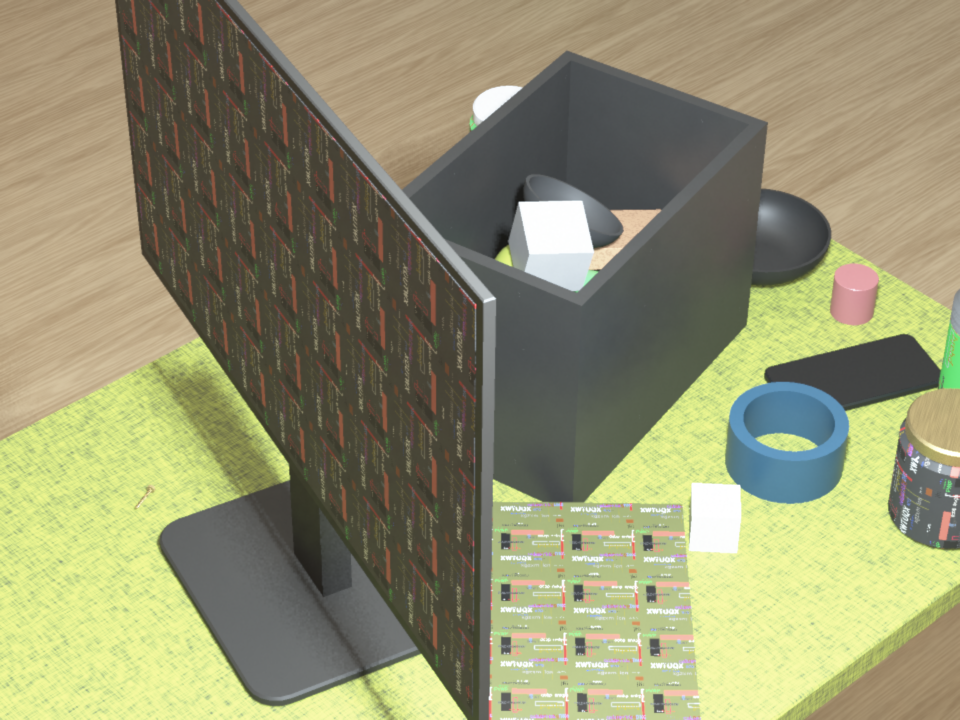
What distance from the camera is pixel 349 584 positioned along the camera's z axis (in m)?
1.850

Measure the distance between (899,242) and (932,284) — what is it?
10.4cm

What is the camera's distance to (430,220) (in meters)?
1.942

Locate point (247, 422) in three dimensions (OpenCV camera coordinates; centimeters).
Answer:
(-19.9, 5.4, 201.8)

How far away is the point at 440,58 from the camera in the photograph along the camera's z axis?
12.389 ft

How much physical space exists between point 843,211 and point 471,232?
1.554m

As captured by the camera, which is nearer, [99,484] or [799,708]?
[799,708]

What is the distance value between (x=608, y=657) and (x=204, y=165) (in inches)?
18.92

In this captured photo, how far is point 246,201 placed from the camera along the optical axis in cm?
168.0

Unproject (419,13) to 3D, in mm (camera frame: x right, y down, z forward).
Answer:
(-100, -572, 3881)

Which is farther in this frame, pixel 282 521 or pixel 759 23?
pixel 759 23

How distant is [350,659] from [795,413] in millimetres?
456

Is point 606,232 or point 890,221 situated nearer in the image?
point 606,232

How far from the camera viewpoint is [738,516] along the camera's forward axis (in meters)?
1.877

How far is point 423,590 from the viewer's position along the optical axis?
5.214 feet

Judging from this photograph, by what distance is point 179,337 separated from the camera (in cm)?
322.9

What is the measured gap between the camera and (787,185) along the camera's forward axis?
138.40 inches
